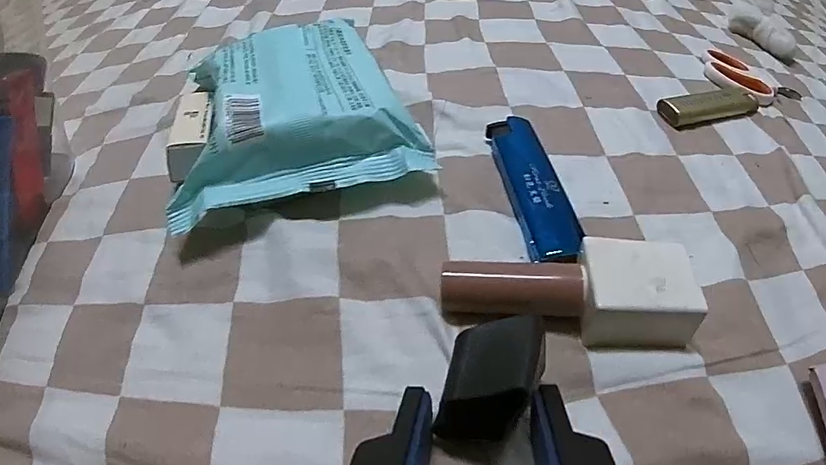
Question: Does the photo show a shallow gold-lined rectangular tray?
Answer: no

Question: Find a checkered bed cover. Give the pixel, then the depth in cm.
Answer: [299, 323], 14.2 cm

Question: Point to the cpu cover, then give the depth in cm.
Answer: can't see any cpu cover

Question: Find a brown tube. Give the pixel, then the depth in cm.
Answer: [512, 289], 14.1 cm

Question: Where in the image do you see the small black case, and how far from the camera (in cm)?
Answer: [488, 380], 10.9 cm

